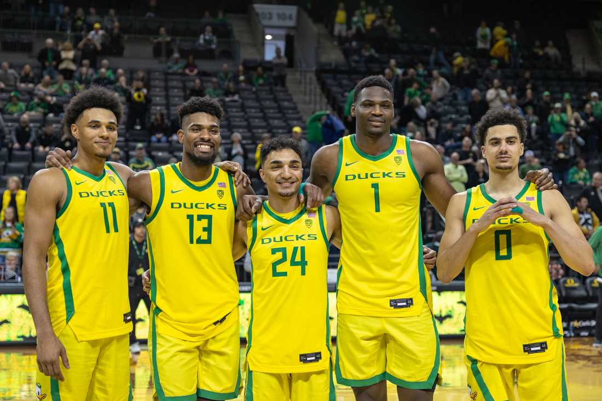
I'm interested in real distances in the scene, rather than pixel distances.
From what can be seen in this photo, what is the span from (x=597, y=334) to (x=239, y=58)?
13405mm

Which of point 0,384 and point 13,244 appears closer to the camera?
point 0,384

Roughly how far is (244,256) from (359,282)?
593 cm

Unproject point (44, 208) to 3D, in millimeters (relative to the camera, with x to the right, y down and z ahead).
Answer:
(-1378, 41, 3971)

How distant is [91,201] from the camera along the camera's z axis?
161 inches

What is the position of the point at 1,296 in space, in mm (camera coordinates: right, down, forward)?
(-3763, 1212, 9297)

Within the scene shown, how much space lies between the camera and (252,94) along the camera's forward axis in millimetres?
17531

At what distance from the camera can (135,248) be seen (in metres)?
9.16

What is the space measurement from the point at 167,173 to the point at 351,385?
1650 millimetres

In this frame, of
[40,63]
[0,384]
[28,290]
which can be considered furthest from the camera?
[40,63]

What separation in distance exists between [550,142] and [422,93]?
301 cm

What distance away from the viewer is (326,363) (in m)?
4.16

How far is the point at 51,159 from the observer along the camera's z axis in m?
4.13

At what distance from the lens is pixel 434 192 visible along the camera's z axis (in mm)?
4492

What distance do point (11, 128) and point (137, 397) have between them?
28.8 feet

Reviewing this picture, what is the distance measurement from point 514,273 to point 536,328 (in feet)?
1.03

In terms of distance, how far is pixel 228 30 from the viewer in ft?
70.7

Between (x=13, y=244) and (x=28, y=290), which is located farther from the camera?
(x=13, y=244)

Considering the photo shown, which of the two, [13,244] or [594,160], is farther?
[594,160]

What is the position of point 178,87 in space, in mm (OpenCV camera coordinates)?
(-2840, -2630, 17156)

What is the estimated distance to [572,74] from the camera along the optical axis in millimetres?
21250

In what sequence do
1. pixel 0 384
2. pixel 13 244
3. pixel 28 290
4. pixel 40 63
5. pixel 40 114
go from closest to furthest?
pixel 28 290, pixel 0 384, pixel 13 244, pixel 40 114, pixel 40 63

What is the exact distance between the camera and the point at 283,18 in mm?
23297
